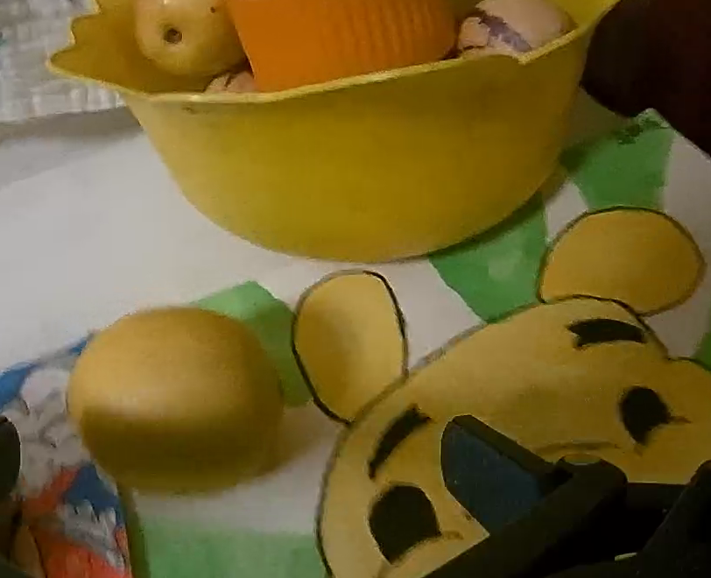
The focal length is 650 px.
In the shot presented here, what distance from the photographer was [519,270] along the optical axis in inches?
9.21

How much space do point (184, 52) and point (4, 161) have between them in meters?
0.153

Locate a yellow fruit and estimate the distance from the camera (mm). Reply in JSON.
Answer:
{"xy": [179, 401], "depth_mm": 164}

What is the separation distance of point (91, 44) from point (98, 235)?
0.319 ft

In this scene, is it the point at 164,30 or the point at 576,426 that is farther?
the point at 164,30

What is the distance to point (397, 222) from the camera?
0.209 metres

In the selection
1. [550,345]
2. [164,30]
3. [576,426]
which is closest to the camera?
[576,426]

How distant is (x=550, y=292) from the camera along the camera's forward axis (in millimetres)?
225

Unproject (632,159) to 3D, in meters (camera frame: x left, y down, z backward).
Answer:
(-0.118, -0.052, -0.254)

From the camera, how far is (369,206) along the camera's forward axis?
200 mm

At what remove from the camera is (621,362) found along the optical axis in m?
0.200

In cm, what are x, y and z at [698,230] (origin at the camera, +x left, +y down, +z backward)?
(-13.2, -2.0, -22.4)

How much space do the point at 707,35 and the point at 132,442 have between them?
303 millimetres

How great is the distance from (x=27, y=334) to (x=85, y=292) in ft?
0.100

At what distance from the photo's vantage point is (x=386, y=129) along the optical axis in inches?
6.69

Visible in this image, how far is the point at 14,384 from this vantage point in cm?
22.5

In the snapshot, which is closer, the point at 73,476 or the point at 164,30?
the point at 73,476

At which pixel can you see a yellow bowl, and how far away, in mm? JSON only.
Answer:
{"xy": [363, 178], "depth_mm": 187}

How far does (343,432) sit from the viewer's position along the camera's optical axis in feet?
0.655
